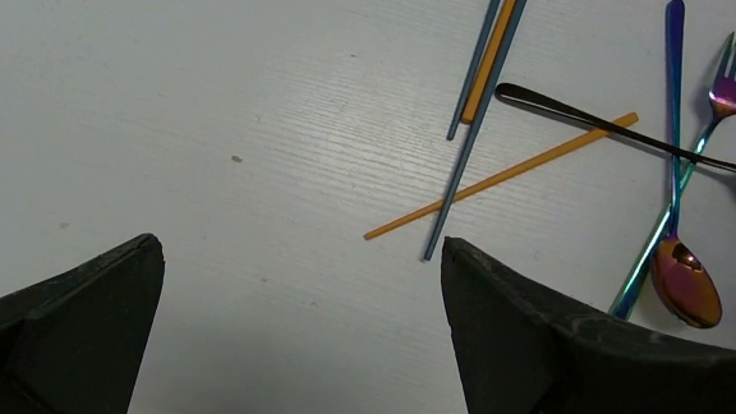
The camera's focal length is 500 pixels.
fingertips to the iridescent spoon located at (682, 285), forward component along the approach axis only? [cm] Still 5.7 centimetres.
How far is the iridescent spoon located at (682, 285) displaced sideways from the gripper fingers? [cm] 21.3 centimetres to the right, more or less.
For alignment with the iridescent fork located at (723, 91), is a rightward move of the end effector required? yes
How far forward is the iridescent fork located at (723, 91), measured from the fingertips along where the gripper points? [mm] Close to 159 millimetres.
